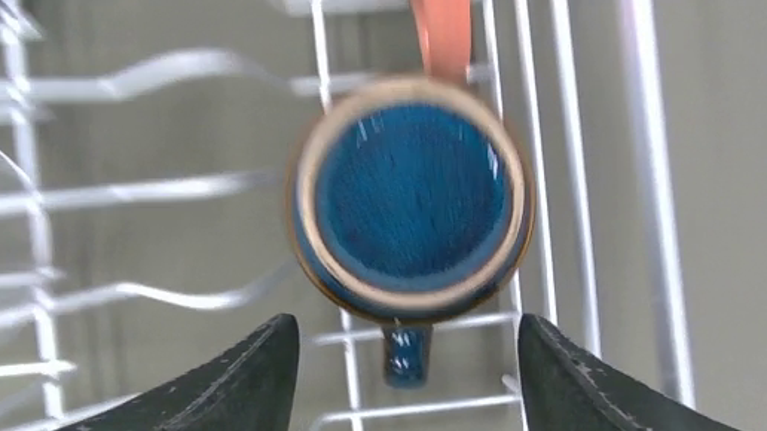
the blue mug distance from fingertips (centimetres): 3.6
axial distance tip to the rack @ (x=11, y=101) (centimetres): 11.5
the rack left/right from fingers (centimetres; use signs: + is left): 16.2
